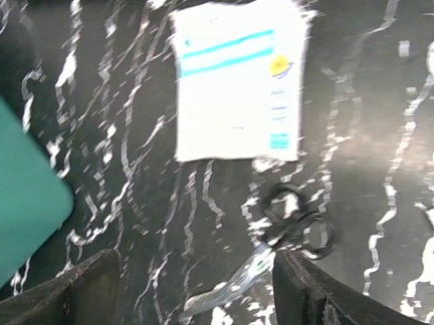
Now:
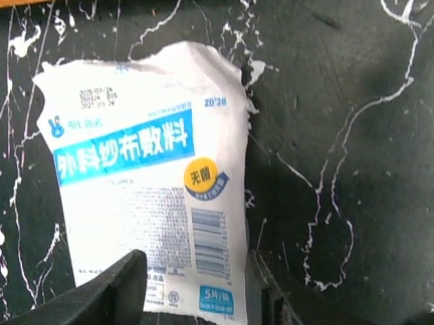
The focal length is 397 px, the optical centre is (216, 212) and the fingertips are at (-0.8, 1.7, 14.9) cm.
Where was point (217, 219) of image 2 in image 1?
[286, 89]
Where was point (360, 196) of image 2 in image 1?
[365, 82]
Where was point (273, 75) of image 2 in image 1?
[320, 18]
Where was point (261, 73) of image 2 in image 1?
[314, 16]
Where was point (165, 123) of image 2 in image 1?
[259, 36]
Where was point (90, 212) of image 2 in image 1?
[201, 93]
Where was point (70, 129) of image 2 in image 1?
[196, 42]
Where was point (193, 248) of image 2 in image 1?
[270, 110]
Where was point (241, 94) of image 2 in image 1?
[304, 23]
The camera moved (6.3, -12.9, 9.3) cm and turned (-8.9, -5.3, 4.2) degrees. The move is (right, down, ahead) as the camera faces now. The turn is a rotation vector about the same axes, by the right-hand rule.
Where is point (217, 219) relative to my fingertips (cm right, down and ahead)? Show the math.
In image 1: (286, 89)
Lens distortion: small
Without the rotation = (286, 89) rotated by (8.9, 5.3, -4.2) degrees = (318, 7)
Shift in y = 7 - 219 = -212 px
Pixels from centre = 7 - 212 = -205 px
Depth = (focal length × move down - pixels from centre × move ahead) / shift = (397 × (-12.9) - (-205) × 9.3) / (-212) = (-5121.3 - (-1906.5)) / (-212) = -3214.8 / (-212) = 15.2 cm
Right of the camera = (x - centre x) × depth / focal length = (217 - 216) × 15.2 / 397 = 0.0 cm
Down from the camera = (y - centre y) × depth / focal length = (219 - 212) × 15.2 / 397 = 0.3 cm
Offset = (right, down, depth) - fingertips = (0.0, 0.3, 15.2) - (-0.8, 1.7, 14.9) = (0.8, -1.4, 0.3) cm
Between the fingers? maybe
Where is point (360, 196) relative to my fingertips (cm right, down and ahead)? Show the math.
In image 1: (365, 82)
Lens distortion: small
Without the rotation = (365, 82) rotated by (8.9, 5.3, -4.2) degrees = (407, -11)
Shift in y = -11 - 196 = -207 px
Pixels from centre = -11 - 212 = -223 px
Depth = (focal length × move down - pixels from centre × move ahead) / shift = (397 × (-12.9) - (-223) × 9.3) / (-207) = (-5121.3 - (-2073.9)) / (-207) = -3047.4 / (-207) = 14.7 cm
Right of the camera = (x - centre x) × depth / focal length = (360 - 216) × 14.7 / 397 = 5.3 cm
Down from the camera = (y - centre y) × depth / focal length = (196 - 212) × 14.7 / 397 = -0.6 cm
Offset = (right, down, depth) - fingertips = (5.3, -0.6, 14.7) - (-0.8, 1.7, 14.9) = (6.1, -2.3, -0.2) cm
Between the fingers? no
